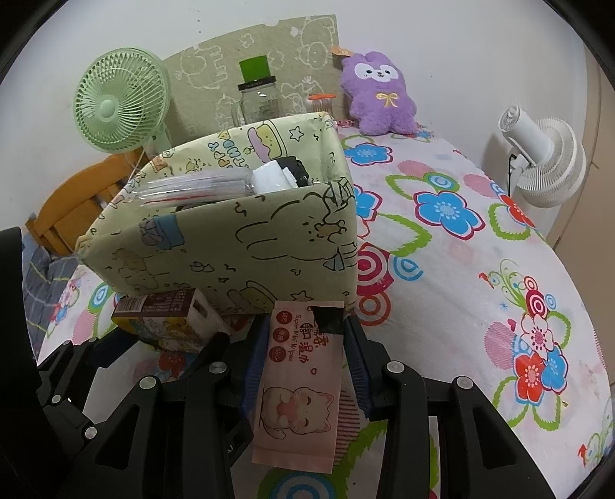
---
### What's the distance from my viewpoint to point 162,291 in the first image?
14.5 cm

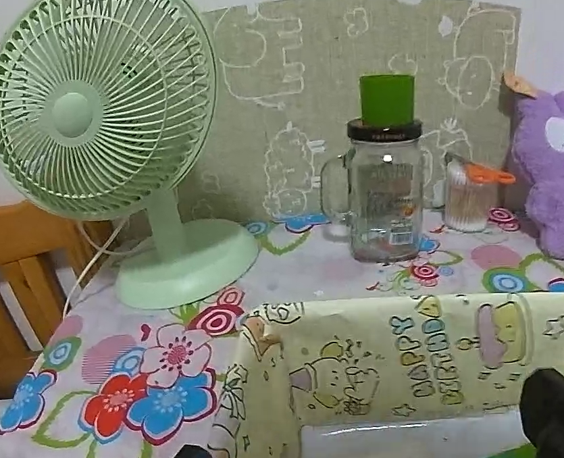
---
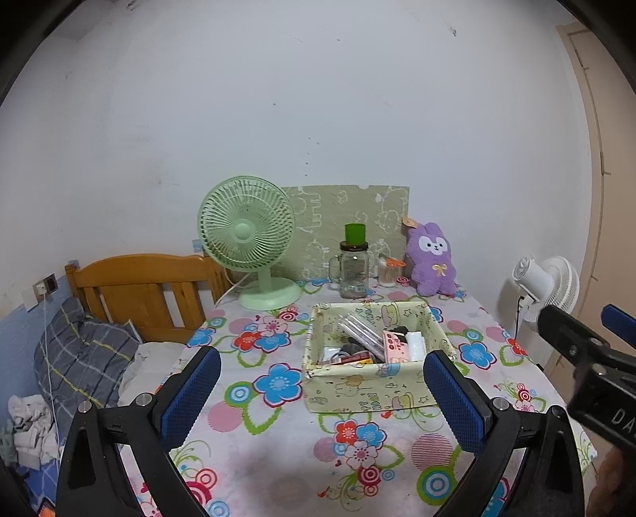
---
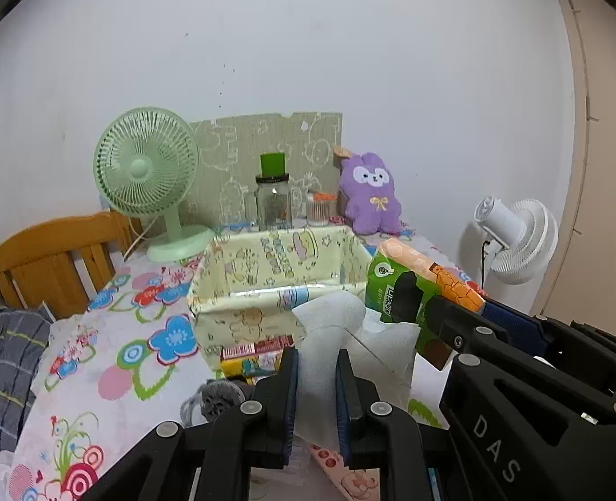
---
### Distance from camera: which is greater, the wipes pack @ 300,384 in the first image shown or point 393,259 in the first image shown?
point 393,259 in the first image shown

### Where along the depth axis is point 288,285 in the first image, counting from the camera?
13.8 cm

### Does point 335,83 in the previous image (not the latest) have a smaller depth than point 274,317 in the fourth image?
no

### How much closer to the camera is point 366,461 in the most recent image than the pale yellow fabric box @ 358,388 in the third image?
22.2 cm

